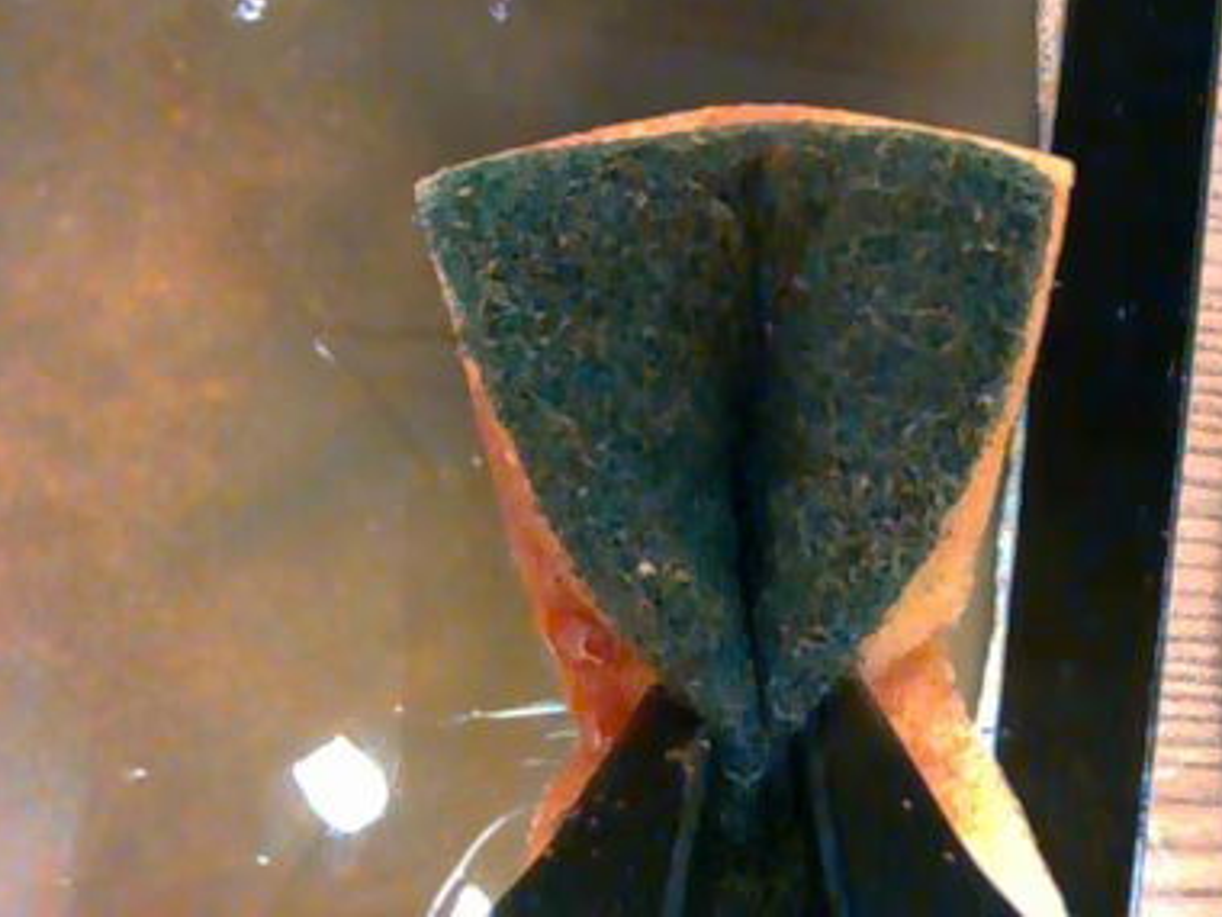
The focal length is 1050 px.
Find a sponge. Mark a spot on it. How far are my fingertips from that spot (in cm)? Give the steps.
Where the fingertips would meet: pixel (743, 710), depth ≈ 9.5 cm
Sponge: pixel (750, 278), depth ≈ 9.1 cm
Ahead = object depth − fingertip depth = 9.1 − 9.5 = -0.4 cm
Right of the fingertips ≈ 0.1 cm
Down from the fingertips ≈ -3.9 cm
Total distance = √(ahead² + right² + down²) = √((-0.4)² + 0.1² + (-3.9)²) = 3.9 cm
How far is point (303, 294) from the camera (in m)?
0.154
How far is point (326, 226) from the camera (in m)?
0.154
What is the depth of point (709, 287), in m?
0.089
